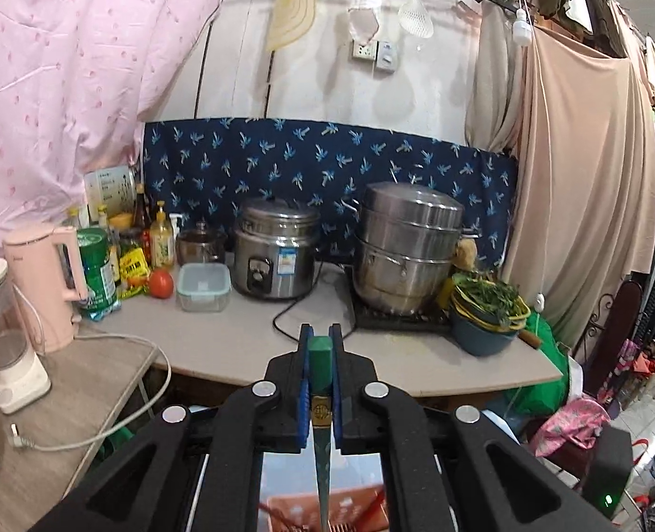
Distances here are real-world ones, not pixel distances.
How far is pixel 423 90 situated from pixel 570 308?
116.2 centimetres

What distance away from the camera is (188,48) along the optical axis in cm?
81.4

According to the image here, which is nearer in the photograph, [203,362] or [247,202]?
[203,362]

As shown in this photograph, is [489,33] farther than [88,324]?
Yes

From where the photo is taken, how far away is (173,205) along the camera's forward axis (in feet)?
3.35

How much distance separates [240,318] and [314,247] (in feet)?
0.95

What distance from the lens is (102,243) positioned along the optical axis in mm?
548

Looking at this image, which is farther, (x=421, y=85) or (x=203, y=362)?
(x=421, y=85)

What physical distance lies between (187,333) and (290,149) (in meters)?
0.67

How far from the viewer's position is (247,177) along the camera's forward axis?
975 mm

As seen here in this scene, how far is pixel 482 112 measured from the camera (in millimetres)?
942

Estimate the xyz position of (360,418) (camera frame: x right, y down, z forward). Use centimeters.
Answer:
(1.0, 4.4, 7.5)

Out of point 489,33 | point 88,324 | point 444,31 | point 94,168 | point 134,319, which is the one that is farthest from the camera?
point 444,31

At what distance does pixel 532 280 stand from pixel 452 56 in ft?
3.17

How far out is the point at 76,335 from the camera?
457mm

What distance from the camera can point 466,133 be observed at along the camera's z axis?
3.406 ft

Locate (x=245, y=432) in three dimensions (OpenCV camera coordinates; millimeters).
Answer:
(-20, 42, 62)

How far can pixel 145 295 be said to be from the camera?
2.397 ft

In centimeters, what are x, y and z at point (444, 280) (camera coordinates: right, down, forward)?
(32.3, 4.2, 76.9)

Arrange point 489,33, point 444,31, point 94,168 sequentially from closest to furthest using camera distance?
point 94,168 < point 489,33 < point 444,31

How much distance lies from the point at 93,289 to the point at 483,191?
4.144 ft

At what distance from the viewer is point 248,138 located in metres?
0.92

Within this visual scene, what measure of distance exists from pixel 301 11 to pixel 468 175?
32.38 inches
